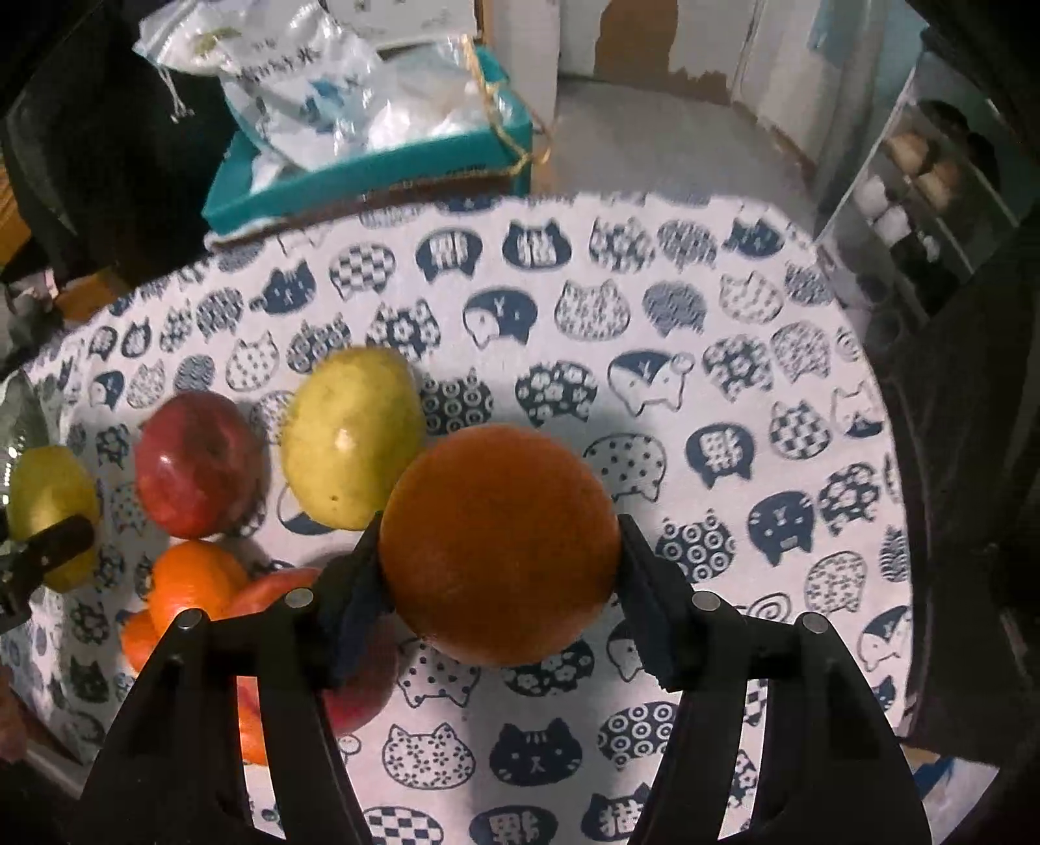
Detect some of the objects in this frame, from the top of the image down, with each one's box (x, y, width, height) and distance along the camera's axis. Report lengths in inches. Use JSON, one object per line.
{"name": "teal box", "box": [202, 47, 331, 188], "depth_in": 11.4}
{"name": "red apple", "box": [135, 391, 128, 148], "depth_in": 5.5}

